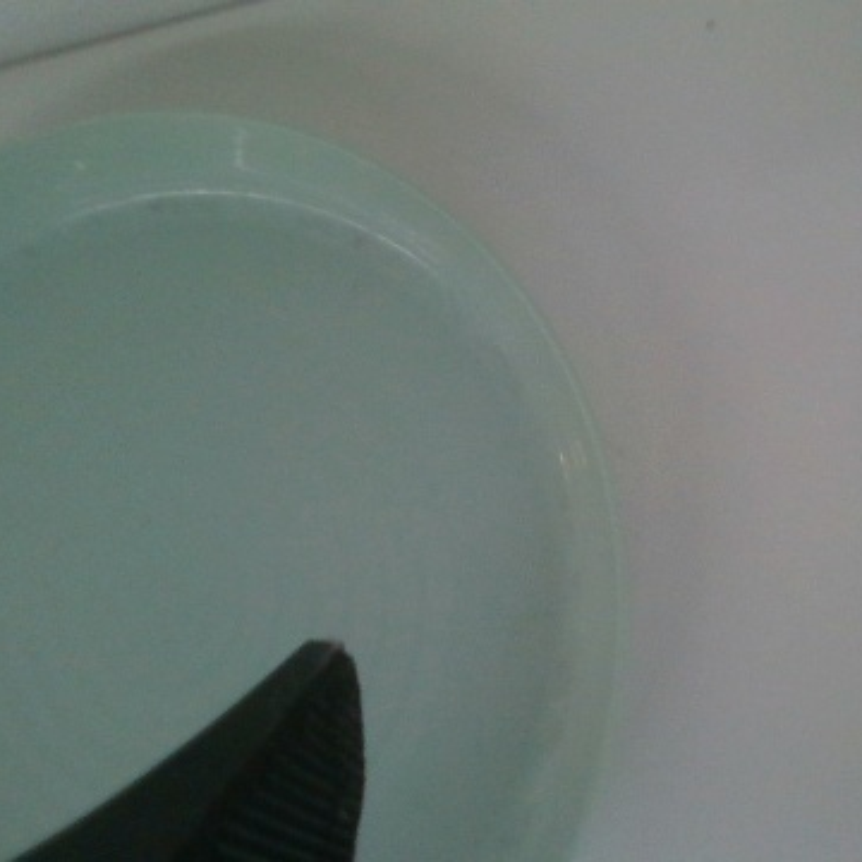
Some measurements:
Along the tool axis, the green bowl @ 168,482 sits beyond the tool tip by 10.1 cm.
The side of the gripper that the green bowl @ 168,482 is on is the left.
